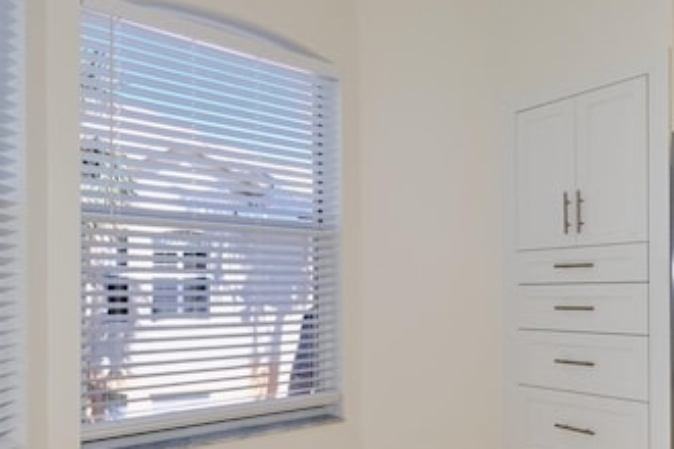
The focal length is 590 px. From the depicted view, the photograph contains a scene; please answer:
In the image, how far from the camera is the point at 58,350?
82.8 inches

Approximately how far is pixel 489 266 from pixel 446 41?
1147 mm

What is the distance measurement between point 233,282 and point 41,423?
925 millimetres

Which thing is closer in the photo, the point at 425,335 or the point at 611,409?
the point at 611,409

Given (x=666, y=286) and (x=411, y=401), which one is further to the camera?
(x=411, y=401)

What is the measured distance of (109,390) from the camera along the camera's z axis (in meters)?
2.24

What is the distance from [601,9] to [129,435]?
2.61 metres

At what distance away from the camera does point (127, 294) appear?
91.0 inches

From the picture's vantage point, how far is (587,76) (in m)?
2.54

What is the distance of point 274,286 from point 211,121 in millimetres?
772

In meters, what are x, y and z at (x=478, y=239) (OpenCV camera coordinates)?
(0.71, 0.09, 2.89)

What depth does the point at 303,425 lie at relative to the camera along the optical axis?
8.74 feet

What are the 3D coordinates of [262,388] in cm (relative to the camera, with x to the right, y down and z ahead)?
(-34, 77, 264)

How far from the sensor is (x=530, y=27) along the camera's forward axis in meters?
2.82

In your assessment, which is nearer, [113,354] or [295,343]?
[113,354]

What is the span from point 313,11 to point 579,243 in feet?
5.43

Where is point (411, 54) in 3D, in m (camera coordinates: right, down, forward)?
(0.38, -0.84, 3.08)

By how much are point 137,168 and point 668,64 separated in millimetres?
2082

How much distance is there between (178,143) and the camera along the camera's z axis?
2.53m

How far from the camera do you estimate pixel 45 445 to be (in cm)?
202

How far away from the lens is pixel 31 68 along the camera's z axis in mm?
2153
